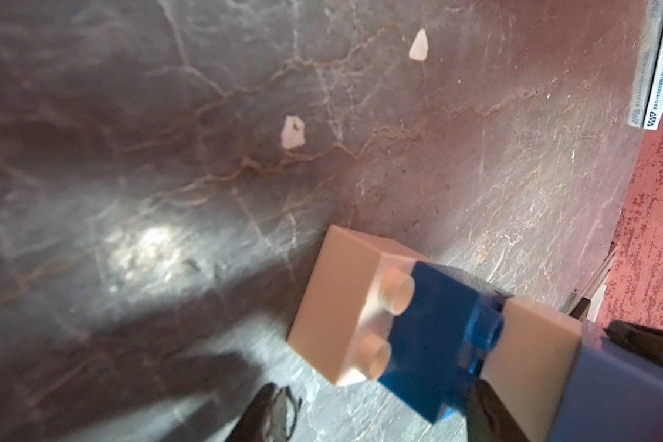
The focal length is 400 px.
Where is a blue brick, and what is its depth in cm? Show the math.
Position in the image: (446, 330)
Edges: (393, 323), (482, 363)
Apparent span = √((482 − 393)² + (363 − 323)²) = 98 px
True span ≈ 2.5 cm
Depth = focal length × true span / apparent span = 400 × 2.5 / 98 = 10.2 cm
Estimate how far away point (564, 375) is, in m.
0.096
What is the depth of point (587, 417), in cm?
8.1
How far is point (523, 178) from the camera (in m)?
0.217
